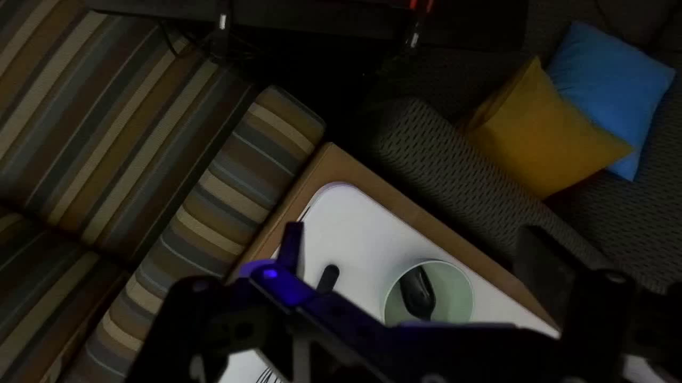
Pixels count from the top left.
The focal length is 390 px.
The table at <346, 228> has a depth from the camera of 0.620 meters.
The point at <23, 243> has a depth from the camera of 0.659 meters.
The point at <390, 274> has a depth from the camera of 0.648 meters.
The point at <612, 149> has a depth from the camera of 0.803 meters.
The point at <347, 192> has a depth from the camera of 0.615 meters.
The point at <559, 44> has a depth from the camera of 0.899 meters.
